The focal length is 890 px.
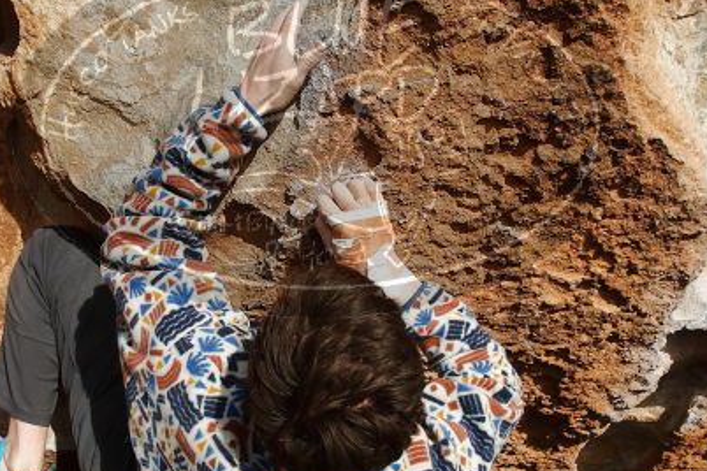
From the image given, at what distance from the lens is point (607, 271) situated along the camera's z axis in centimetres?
184

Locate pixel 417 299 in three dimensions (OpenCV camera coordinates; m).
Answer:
(0.12, 0.12, 1.71)

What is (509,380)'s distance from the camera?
1.66m

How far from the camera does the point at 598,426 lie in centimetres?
215

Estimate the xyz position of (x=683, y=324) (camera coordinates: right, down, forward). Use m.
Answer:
(0.71, 0.19, 1.94)

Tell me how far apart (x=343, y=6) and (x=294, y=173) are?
0.33 meters

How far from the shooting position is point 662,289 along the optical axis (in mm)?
1854

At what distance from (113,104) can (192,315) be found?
490 millimetres

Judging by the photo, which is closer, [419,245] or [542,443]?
[419,245]

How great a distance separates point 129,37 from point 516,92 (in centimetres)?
74

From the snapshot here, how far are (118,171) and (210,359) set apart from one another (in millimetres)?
516

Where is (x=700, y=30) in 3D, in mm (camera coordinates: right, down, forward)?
(630, -368, 1686)

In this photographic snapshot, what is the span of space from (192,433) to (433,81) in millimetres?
758

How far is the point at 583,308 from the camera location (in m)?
1.91

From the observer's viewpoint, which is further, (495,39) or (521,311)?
(521,311)

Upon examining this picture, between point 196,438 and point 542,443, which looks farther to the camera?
point 542,443

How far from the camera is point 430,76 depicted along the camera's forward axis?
1.65 m

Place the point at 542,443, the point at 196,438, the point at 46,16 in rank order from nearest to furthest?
the point at 196,438 → the point at 46,16 → the point at 542,443

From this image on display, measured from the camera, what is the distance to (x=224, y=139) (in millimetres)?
1603

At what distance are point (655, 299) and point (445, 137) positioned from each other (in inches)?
22.8

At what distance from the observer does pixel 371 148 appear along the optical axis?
1.72 m

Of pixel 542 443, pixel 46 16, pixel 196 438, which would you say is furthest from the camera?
pixel 542 443

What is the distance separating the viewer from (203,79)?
1.75 metres
